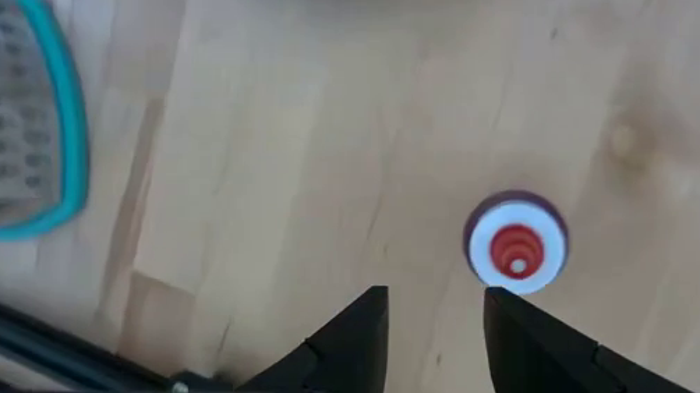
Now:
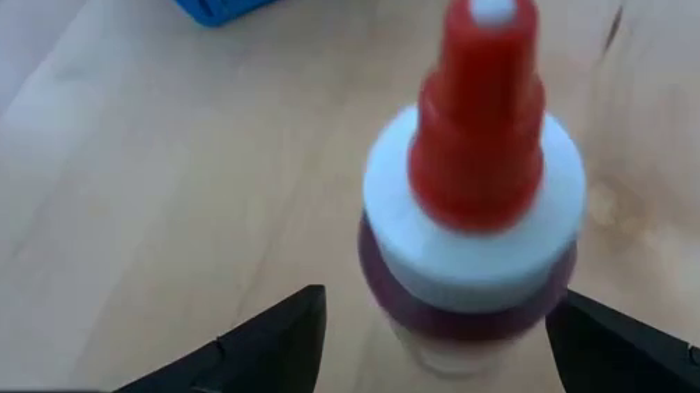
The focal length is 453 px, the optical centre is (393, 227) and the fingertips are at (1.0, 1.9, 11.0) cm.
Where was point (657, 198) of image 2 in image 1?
[666, 136]
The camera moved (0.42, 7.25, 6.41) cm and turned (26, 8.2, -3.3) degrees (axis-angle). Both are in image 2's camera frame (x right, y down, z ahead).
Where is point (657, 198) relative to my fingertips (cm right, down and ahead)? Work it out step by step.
In image 1: (666, 136)
Lens distortion: small
With the camera's turn undone = (666, 136) rotated by (-26, -8.2, 3.3) degrees = (587, 358)
Shift in y = 358 - 198 = 160 px
Pixels from centre = 358 - 227 = 131 px
Depth = (focal length * move down - pixels from centre * move ahead) / shift = (453 * 7.25 - 131 * 6.41) / 160 = (3284.25 - 839.71) / 160 = 2444.54 / 160 = 15.3 cm
Right of the camera = (x - centre x) * depth / focal length = (657 - 393) * 15.3 / 453 = 8.9 cm
Down from the camera = (y - centre y) * depth / focal length = (198 - 227) * 15.3 / 453 = -1.0 cm
Offset = (right, down, depth) - fingertips = (8.9, -1.0, 15.3) - (1.0, 1.9, 11.0) = (7.9, -2.9, 4.3) cm
If I closed now, would that point be between the fingertips? no
